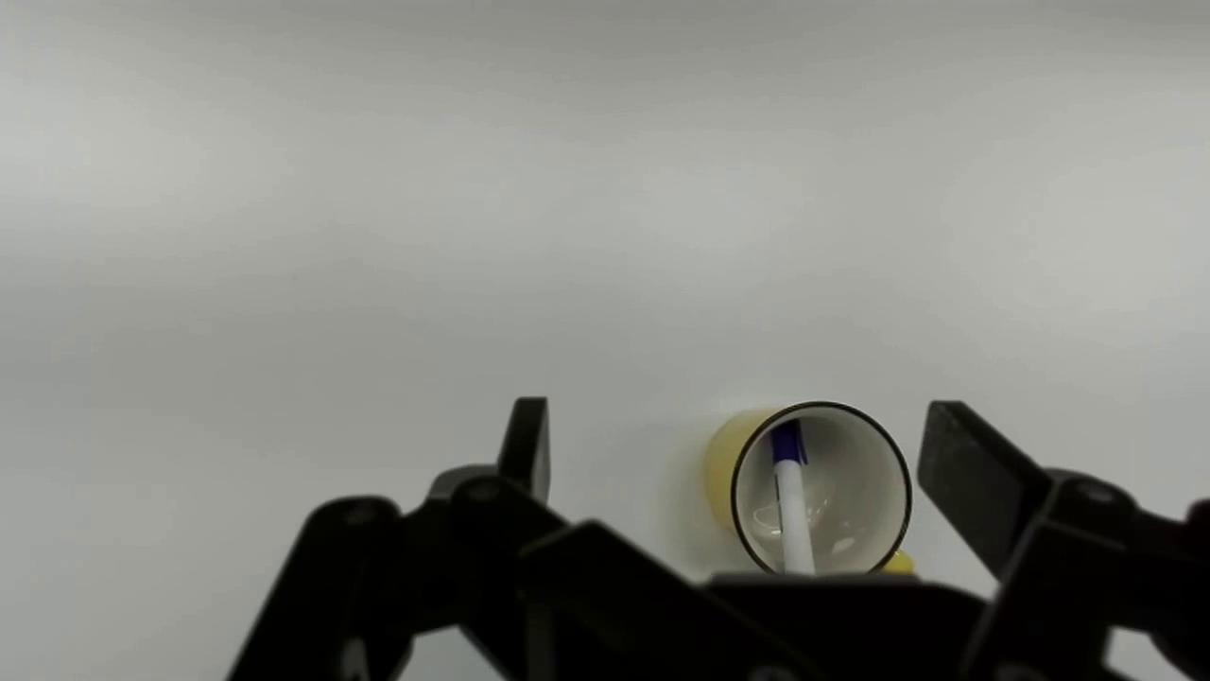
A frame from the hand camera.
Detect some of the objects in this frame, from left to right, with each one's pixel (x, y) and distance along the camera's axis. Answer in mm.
1. white marker: [786, 445]; 396 mm
2. yellow mug: [857, 483]; 381 mm

